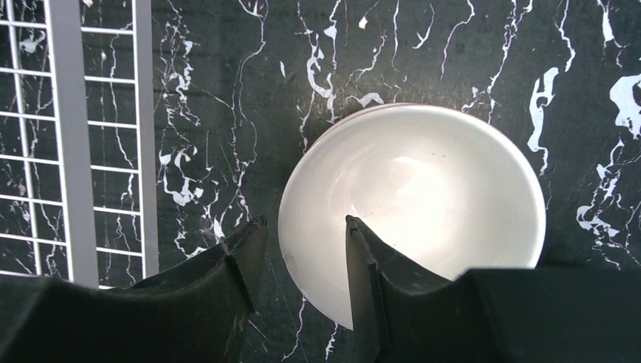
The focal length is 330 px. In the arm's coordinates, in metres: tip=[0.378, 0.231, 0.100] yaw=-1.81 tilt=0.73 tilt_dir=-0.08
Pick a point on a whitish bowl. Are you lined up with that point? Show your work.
Whitish bowl: at (423, 197)
Where the gripper would land if lowered straight down: (310, 212)
Gap right in the image: about 0.062 m
Gap up in the image: about 0.003 m
Image right, in the arm's axes = (cos(yaw), sin(yaw)) = (cos(-1.81), sin(-1.81)) = (-0.237, -0.972)
Image up, in the arm's axes = (-sin(yaw), cos(yaw)) = (0.972, -0.237)
Move = gap right * image right + gap up * image up = 0.062 * (-0.237, -0.972) + 0.003 * (0.972, -0.237) = (-0.012, -0.061) m
New position = tip + move = (0.378, 0.231) + (-0.012, -0.061) = (0.366, 0.170) m
Distance to move = sqrt((-0.012)^2 + (-0.061)^2) = 0.062 m
Lined up (within 0.02 m)? 0.062 >= 0.02, so no
